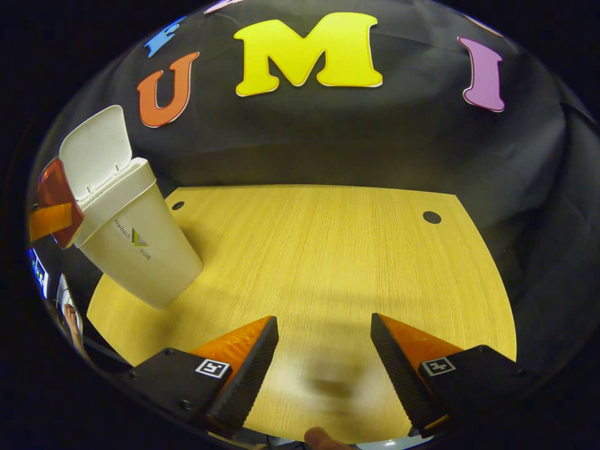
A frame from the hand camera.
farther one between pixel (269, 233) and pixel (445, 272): pixel (269, 233)
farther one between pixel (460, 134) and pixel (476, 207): pixel (476, 207)
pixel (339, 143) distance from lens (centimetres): 46.3
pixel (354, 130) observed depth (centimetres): 42.2
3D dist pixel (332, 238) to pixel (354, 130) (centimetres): 30.2
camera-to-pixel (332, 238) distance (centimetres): 43.3
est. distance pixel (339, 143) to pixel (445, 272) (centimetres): 42.5
